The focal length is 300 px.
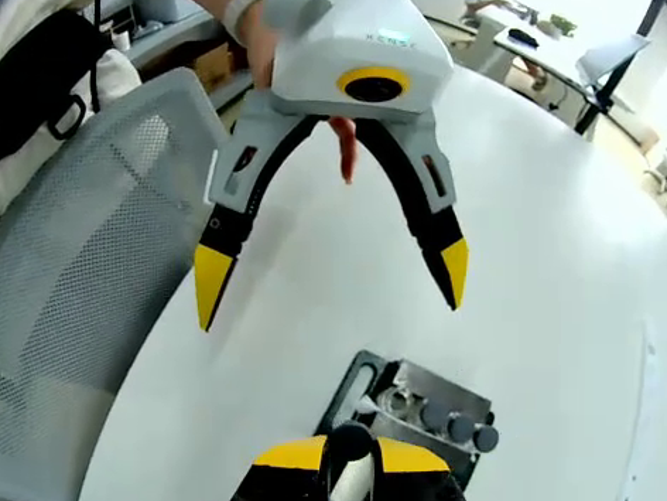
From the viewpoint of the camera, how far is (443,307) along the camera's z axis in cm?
26.1

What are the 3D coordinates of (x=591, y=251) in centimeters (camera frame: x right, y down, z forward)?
(37.4, -1.6, 31.9)

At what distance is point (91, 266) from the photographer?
21.3cm

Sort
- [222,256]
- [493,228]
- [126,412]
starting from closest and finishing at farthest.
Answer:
[222,256] < [126,412] < [493,228]

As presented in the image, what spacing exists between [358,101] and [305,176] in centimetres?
21.3

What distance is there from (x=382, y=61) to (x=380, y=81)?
1.2 cm

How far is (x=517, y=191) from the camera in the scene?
35.5 cm

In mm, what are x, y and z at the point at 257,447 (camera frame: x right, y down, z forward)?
(-62, 152, 192)

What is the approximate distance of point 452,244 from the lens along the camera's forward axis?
0.181 meters

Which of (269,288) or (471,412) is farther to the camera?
(269,288)

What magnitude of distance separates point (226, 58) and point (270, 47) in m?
1.725

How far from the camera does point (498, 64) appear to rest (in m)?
1.883

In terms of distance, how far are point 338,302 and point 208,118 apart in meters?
0.220

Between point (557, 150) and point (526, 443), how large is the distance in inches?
20.33

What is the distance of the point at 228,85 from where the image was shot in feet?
4.989

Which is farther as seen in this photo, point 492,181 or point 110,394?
point 492,181

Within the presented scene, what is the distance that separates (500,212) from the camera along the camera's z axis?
330 mm

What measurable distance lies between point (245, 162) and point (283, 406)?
180mm

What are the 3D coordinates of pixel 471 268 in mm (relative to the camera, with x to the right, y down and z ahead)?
(142, 15, 286)

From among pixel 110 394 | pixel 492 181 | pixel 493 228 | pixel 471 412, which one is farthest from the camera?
pixel 492 181

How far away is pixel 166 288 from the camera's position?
0.291 metres

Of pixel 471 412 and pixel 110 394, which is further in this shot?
pixel 110 394

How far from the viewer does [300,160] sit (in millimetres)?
345
